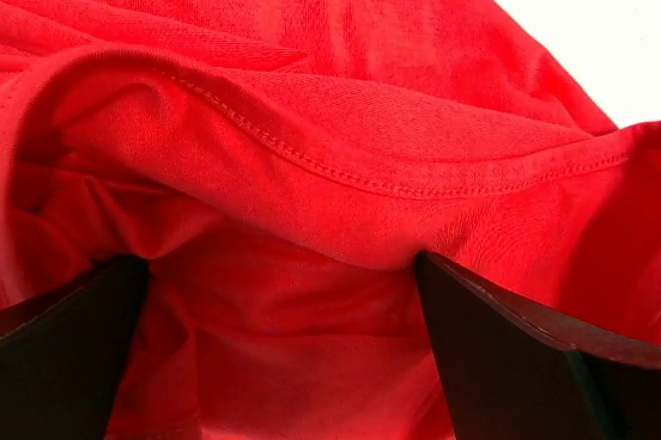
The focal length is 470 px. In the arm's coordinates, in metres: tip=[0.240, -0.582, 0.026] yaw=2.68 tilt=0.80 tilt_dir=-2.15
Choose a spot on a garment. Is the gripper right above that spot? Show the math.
Garment: pixel (272, 105)
Where the gripper would land: (279, 262)
Error right in the picture ≈ -0.005 m
Error up in the picture ≈ 0.046 m
Picture right, in the arm's axes = (cos(yaw), sin(yaw)) = (cos(2.68), sin(2.68)) = (-0.895, 0.445)
Picture up, in the arm's axes = (-sin(yaw), cos(yaw)) = (-0.445, -0.895)
Move = error right * picture right + error up * picture up = -0.005 * (-0.895, 0.445) + 0.046 * (-0.445, -0.895) = (-0.016, -0.043) m
Target = tip + move = (0.240, -0.582) + (-0.016, -0.043) = (0.224, -0.625) m
Length of the move = sqrt((-0.016)^2 + (-0.043)^2) = 0.046 m
Lined up (within 0.02 m)? 0.046 >= 0.02, so no
